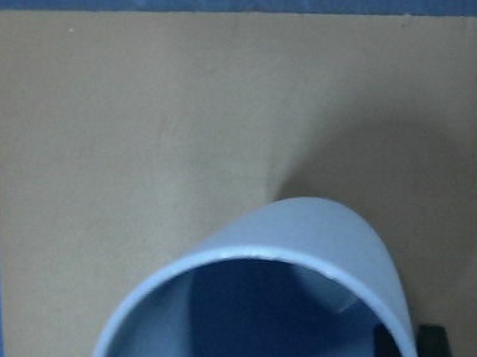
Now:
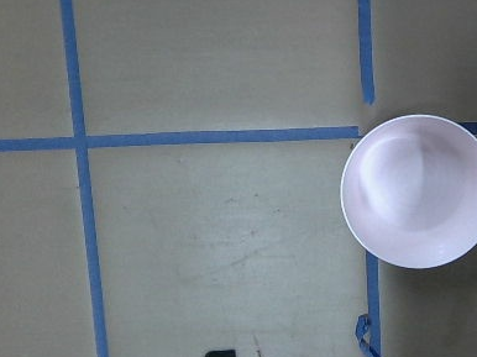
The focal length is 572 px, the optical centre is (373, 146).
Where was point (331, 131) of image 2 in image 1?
out of view
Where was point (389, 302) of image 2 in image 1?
out of view
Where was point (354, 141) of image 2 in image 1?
out of view
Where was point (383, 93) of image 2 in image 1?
out of view
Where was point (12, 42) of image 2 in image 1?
out of view
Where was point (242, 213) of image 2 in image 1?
out of view
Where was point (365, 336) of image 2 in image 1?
out of view
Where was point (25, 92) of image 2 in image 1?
out of view
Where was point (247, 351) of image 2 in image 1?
out of view
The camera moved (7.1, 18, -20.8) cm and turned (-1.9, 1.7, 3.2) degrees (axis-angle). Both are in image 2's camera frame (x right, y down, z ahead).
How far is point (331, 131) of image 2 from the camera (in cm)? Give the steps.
Match in image 1: out of view, so can't triangulate
Estimated depth ≈ 47.2 cm
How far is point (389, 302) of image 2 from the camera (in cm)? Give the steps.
Match in image 1: out of view, so can't triangulate
Estimated depth ≈ 49.4 cm
